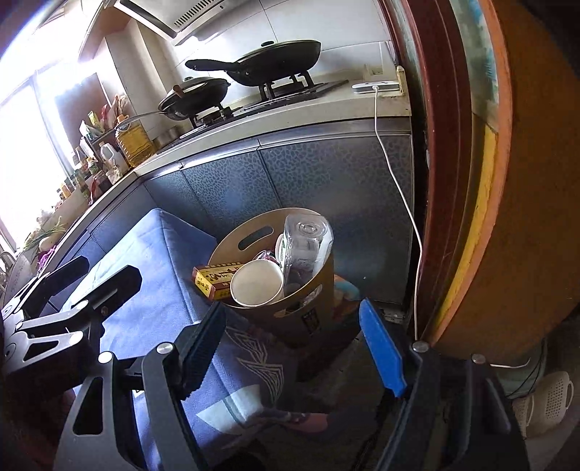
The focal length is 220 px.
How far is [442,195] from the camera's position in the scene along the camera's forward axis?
16.2 centimetres

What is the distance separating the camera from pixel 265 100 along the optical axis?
25.80 inches

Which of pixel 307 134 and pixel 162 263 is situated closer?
pixel 162 263

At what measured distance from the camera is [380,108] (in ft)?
1.03

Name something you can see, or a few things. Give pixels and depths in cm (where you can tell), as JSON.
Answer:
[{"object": "blue cloth", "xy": [156, 290], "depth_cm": 29.2}, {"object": "clear plastic bottle", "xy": [306, 239]}, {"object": "white paper cup", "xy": [257, 284], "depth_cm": 28.8}, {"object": "tan round trash bin", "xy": [315, 308], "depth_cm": 32.3}]

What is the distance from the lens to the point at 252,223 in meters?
0.42

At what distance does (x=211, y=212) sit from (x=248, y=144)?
38.0cm

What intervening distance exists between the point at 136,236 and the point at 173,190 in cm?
44.5

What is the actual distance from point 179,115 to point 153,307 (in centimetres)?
78.0

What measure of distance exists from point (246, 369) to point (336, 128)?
439 mm

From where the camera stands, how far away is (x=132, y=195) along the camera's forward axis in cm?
85.3

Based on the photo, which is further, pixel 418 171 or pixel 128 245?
pixel 128 245

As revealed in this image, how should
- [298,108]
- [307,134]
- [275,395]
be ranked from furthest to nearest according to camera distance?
[307,134], [298,108], [275,395]

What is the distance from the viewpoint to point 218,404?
0.17 m

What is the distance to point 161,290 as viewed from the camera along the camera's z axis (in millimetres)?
289

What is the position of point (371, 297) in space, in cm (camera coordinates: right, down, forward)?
(29.6, 18.5, 77.9)

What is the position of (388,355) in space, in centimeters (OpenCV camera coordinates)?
(3.8, 4.2, 7.4)

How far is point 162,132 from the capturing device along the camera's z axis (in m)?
1.08
